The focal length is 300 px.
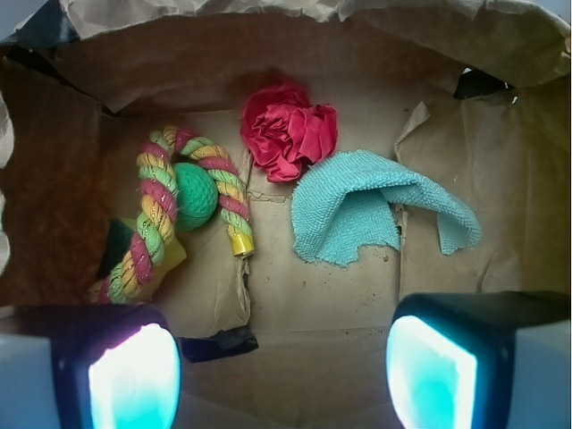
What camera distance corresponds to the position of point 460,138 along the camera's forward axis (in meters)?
0.191

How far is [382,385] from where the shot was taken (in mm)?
191

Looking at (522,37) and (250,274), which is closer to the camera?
(522,37)

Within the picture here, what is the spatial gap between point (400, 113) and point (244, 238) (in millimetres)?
142

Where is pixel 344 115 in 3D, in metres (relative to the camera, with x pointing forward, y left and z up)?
(0.209, -0.052, 0.074)

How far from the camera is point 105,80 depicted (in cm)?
16.4

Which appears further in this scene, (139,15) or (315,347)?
(315,347)

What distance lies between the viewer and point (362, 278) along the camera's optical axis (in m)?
0.202

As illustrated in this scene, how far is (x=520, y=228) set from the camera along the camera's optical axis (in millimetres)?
174

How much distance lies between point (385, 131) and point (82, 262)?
21.2cm

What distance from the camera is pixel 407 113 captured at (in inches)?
8.10

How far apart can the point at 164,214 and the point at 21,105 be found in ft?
0.247

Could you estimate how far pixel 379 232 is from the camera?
20.0 cm

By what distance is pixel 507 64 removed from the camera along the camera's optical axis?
4.96 inches

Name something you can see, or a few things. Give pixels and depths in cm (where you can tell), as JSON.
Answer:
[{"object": "blue cloth", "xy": [357, 206], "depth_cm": 20.0}, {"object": "brown paper bag", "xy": [80, 223], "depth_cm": 16.7}, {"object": "red fabric ball", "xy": [289, 134]}, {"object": "rope toy", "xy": [157, 214]}]

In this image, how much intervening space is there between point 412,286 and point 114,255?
18.9 cm

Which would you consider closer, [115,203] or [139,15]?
[139,15]

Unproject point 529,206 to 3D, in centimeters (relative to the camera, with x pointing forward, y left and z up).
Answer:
(16.6, -15.6, 0.8)
